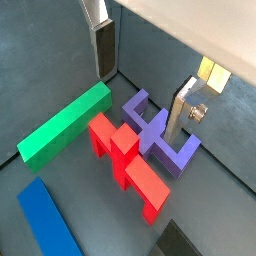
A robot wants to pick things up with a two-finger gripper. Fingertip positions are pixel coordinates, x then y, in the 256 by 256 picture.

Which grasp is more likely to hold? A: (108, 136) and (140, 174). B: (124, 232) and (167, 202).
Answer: A

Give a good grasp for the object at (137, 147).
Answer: [[105, 171], [149, 145]]

